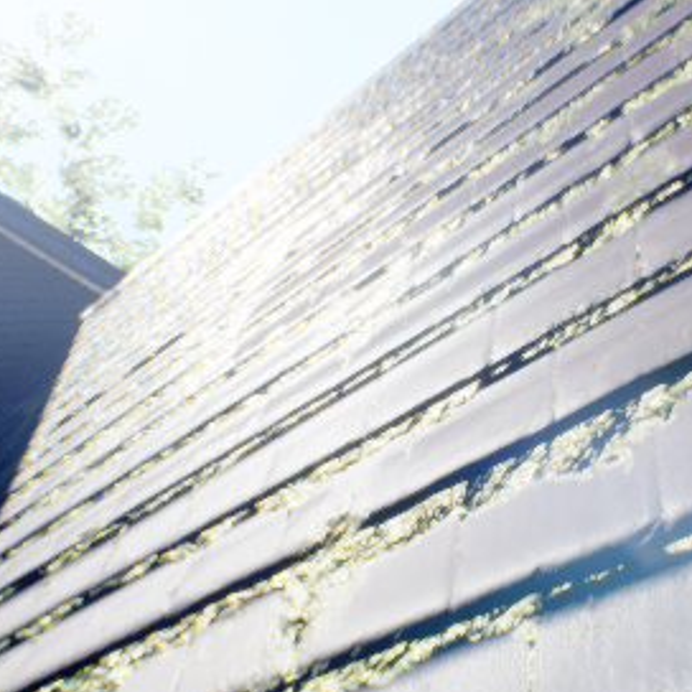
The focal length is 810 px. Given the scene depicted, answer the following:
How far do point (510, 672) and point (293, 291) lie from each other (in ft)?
8.94

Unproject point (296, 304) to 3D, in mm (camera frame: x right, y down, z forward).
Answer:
(-181, -176, 3584)

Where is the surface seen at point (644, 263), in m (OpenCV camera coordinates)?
(0.66, -0.18, 1.71)

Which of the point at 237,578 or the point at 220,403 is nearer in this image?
the point at 237,578

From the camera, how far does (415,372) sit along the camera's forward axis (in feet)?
7.19

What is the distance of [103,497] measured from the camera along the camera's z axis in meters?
3.59

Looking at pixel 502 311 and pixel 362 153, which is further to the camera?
pixel 362 153

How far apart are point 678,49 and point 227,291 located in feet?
9.82

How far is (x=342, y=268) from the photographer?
3467 mm

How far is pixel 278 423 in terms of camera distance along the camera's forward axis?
269cm

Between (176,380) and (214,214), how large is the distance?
393 cm

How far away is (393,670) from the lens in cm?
140

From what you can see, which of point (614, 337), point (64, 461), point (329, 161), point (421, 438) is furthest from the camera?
point (329, 161)

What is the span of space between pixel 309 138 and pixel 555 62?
396cm

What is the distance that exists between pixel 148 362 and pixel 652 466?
4.05 meters

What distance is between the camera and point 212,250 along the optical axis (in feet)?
20.9

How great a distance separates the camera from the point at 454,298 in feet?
7.74

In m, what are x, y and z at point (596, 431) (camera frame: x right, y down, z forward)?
(0.46, 0.16, 1.43)

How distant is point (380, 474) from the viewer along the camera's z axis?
194 cm

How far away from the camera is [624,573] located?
1142 mm

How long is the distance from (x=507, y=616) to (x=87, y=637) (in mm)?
1696

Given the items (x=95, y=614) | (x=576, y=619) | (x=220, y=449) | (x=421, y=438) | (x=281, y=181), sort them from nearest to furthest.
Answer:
(x=576, y=619), (x=421, y=438), (x=95, y=614), (x=220, y=449), (x=281, y=181)

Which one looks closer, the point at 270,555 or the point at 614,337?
the point at 614,337
